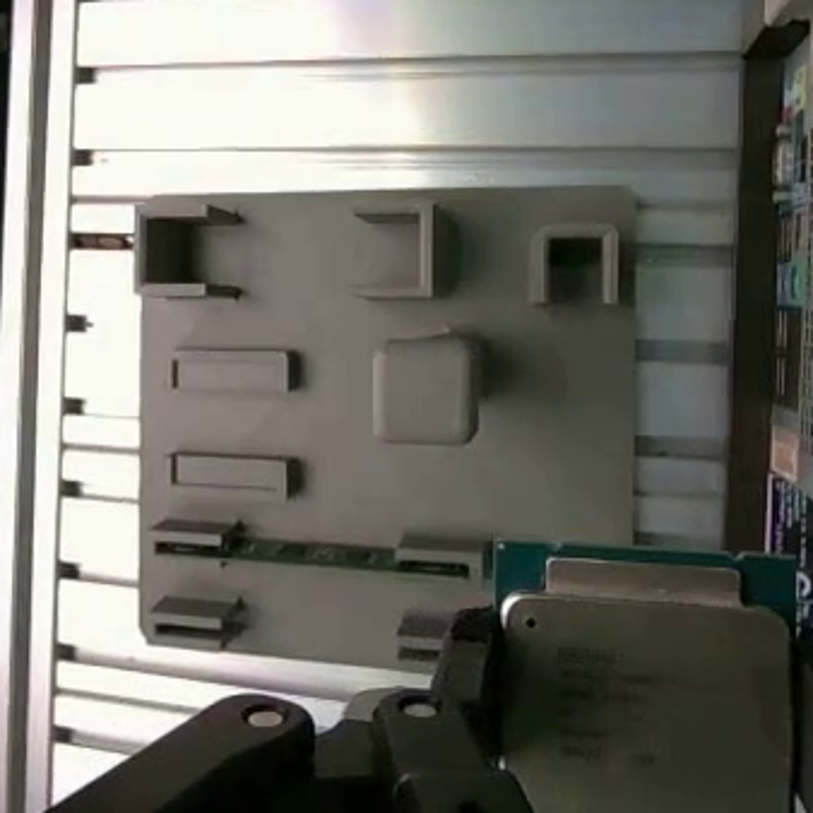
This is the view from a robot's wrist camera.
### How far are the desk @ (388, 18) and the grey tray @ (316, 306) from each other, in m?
0.129 m.

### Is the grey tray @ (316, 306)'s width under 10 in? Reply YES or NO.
YES.

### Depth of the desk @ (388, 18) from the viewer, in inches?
16.3 in.

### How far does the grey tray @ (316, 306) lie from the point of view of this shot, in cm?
41.2 cm.

